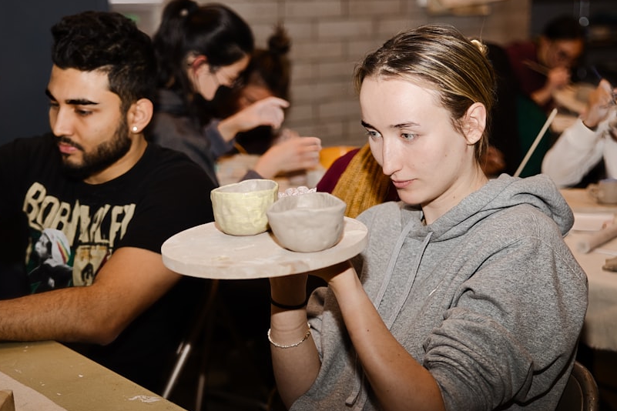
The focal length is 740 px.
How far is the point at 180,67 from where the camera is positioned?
9.15 ft

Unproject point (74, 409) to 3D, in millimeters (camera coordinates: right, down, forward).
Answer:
(-374, 325, 1195)

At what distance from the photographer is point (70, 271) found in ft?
6.17

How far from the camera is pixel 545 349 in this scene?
1.14m

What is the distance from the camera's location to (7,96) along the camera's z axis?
114 inches

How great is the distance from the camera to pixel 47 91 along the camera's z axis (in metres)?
1.85

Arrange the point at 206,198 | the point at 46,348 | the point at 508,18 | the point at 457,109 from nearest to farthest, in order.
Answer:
the point at 457,109 < the point at 46,348 < the point at 206,198 < the point at 508,18

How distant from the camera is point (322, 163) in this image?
2.54 m

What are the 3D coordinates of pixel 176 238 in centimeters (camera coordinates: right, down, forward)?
(-19, 5, 105)

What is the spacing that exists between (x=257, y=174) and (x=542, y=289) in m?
1.22

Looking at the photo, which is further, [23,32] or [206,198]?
[23,32]

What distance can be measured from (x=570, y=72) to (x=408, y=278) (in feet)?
12.8

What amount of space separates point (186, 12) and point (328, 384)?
1940 millimetres

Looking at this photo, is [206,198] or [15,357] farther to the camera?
[206,198]

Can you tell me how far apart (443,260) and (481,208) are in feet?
0.37

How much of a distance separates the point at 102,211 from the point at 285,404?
0.73m

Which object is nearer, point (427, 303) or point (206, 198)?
point (427, 303)

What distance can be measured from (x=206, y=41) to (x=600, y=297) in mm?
1677

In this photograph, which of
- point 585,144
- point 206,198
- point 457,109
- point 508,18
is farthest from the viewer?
point 508,18

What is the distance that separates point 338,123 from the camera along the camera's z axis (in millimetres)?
4498

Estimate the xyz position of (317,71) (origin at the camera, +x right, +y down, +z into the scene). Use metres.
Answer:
(0.05, -0.78, 4.32)

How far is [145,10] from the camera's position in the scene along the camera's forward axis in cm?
361

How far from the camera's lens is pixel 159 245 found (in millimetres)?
1610
